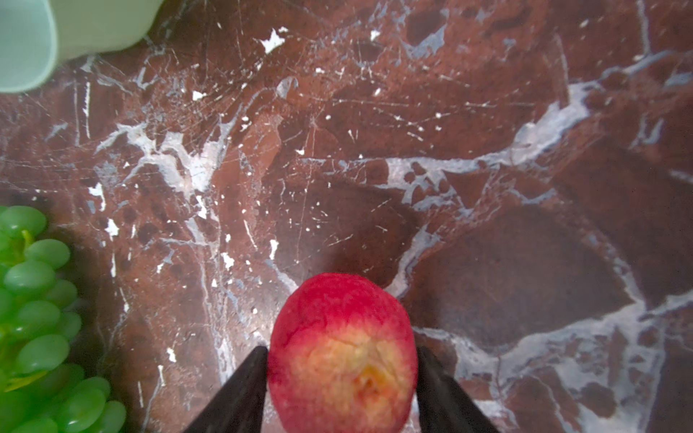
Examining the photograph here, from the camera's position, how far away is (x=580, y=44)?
99mm

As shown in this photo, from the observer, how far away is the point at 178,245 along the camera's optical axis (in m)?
0.142

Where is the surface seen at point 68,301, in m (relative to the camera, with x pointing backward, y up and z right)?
(-0.150, -0.048, -0.166)

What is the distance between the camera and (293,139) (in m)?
0.125

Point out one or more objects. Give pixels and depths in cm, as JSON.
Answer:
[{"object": "apple", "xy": [341, 322], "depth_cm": 7.9}]

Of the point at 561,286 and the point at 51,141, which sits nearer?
the point at 561,286

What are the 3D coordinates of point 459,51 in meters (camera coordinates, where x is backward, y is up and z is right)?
(-0.108, 0.069, 0.054)

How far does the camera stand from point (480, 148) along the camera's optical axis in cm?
10.8

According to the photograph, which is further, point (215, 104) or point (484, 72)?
point (215, 104)

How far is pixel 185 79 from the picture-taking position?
137 millimetres

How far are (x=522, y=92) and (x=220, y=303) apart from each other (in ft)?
0.580

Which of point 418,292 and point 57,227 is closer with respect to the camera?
point 418,292

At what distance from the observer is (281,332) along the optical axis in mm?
85

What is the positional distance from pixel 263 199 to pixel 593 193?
0.148 meters

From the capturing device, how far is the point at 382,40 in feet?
0.375

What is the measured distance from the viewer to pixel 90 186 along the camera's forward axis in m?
0.154

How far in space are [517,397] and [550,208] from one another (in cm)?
8.0

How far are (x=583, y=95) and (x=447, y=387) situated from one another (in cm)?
11.9
